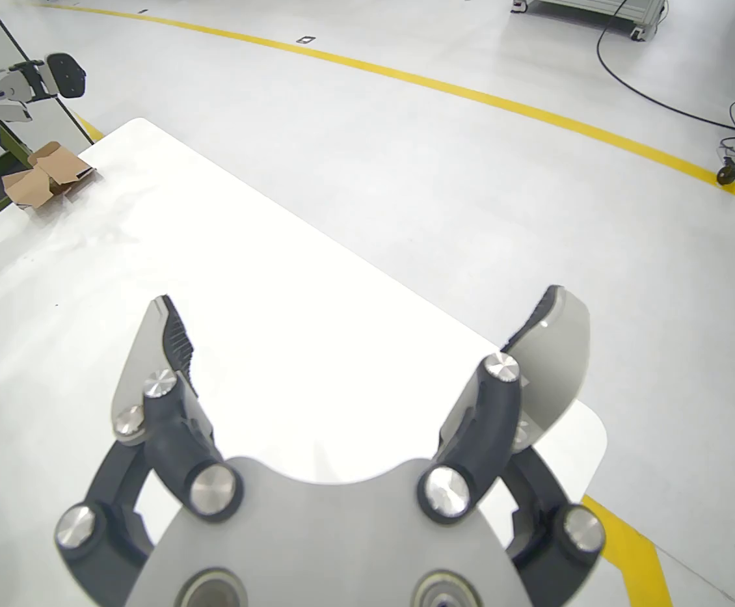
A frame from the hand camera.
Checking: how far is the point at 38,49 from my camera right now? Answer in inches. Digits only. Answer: 75.0
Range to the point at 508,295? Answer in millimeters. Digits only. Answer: 1046
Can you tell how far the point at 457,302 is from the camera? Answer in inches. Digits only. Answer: 41.2
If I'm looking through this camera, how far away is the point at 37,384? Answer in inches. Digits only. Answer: 14.6
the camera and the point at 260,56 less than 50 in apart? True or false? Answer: false
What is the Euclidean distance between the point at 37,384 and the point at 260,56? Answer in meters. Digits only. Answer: 2.380
